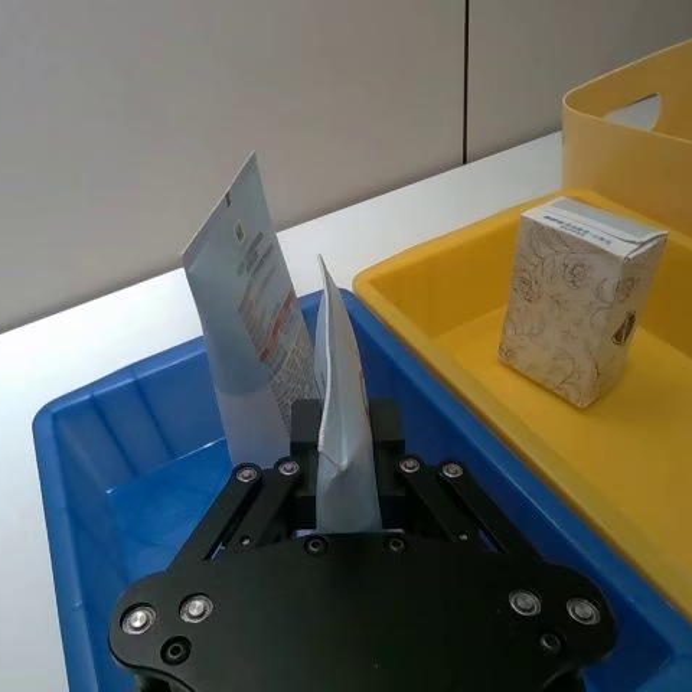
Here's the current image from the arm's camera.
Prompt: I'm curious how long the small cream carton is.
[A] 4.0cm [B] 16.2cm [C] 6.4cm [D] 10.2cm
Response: D

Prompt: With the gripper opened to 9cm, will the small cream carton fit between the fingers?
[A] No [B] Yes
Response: B

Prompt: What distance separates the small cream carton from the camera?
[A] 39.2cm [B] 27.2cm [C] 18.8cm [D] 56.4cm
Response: B

